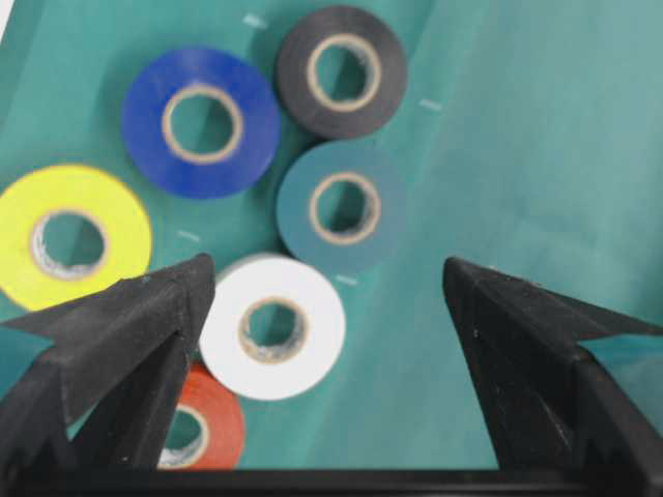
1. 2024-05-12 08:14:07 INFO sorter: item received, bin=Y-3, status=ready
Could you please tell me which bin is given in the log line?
The bin given in the log line is Y-3.
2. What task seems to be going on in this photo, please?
A gripper seems to be getting ready to pick up or sort rolls of tape.
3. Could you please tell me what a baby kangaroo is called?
A joey
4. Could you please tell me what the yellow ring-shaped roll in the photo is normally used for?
Wrapping, sealing or insulating things
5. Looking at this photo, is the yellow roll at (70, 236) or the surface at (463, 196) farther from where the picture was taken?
The surface at (463, 196)
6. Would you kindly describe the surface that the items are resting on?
They are resting on a flat, green-blue surface.
